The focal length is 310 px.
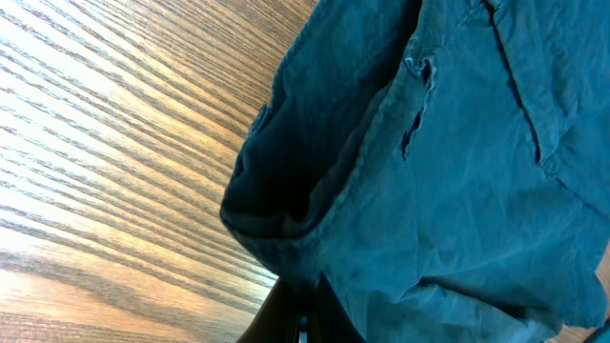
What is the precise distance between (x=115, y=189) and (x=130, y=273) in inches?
2.03

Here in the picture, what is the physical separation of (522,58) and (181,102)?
19.9 centimetres

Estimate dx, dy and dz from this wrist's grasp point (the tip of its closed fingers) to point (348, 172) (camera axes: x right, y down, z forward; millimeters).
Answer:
(24, -33, 71)

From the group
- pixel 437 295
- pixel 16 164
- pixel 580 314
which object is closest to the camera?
pixel 16 164

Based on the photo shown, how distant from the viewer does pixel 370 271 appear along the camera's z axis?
0.21m

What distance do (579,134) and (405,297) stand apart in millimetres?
182

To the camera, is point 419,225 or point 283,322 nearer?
point 283,322

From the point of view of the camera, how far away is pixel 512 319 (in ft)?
0.96

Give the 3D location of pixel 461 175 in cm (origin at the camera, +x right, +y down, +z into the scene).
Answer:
(10.7, 0.2, 21.2)

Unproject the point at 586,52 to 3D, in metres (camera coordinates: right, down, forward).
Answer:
(0.181, -0.077, 0.198)

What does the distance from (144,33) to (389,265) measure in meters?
0.19

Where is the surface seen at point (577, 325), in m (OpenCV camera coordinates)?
(0.329, 0.186, 0.372)

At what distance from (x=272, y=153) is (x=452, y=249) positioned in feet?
0.55

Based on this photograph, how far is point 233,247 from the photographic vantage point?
0.594 ft

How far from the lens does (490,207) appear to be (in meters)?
0.24

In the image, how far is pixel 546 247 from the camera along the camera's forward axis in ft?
0.95

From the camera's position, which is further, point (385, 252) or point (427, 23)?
point (385, 252)

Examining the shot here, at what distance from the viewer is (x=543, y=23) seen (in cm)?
18.1

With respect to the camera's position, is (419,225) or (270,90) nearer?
(270,90)

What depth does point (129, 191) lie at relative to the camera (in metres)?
0.15

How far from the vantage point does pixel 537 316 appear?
0.31 metres

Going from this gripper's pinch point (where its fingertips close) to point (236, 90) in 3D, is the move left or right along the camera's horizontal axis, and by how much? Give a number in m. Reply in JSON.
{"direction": "left", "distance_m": 0.032}

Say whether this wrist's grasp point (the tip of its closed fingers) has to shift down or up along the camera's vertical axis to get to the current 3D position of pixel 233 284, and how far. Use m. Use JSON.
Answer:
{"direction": "down", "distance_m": 0.036}

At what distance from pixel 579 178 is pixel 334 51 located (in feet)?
0.82

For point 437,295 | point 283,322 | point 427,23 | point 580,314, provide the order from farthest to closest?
point 580,314 > point 437,295 > point 427,23 > point 283,322

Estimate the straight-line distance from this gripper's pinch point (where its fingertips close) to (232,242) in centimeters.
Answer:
9.5

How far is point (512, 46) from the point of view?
0.597ft
